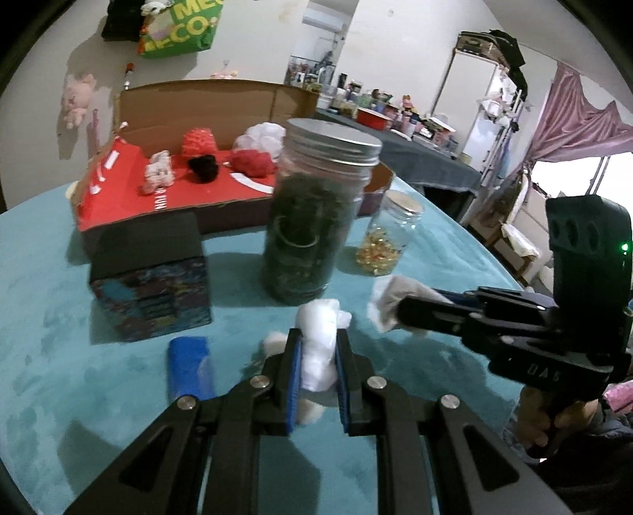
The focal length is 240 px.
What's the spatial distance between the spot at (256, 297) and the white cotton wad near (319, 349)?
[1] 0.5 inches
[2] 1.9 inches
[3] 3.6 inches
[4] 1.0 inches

3

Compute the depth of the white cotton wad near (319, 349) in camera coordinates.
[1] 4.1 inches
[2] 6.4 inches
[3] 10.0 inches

1

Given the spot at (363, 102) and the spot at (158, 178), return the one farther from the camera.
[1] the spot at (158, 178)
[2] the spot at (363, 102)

2

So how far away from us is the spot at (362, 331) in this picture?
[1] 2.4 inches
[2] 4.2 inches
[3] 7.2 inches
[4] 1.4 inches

3

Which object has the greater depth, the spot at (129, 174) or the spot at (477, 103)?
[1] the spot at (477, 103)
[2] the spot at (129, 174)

1

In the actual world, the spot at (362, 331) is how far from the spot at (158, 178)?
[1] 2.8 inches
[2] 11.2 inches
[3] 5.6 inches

2

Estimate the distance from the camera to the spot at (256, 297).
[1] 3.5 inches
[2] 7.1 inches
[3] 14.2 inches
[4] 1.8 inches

2

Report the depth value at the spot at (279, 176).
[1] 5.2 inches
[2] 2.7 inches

1

